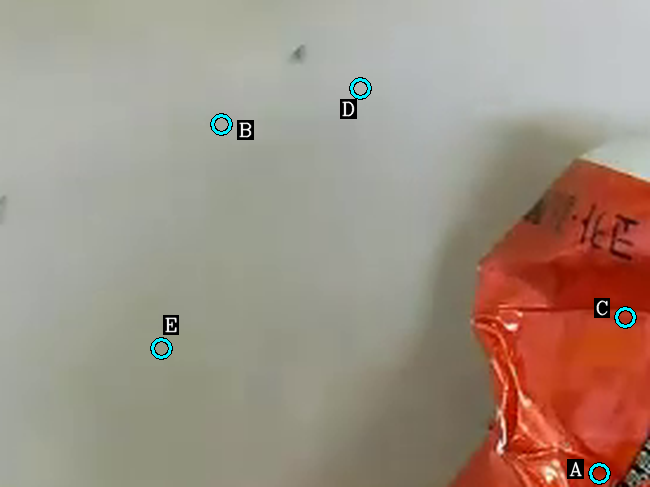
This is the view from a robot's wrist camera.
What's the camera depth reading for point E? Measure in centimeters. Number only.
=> 13.5
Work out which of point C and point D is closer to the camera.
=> point C
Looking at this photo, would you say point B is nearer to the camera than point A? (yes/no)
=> No.
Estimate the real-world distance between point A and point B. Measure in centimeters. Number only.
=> 7.4
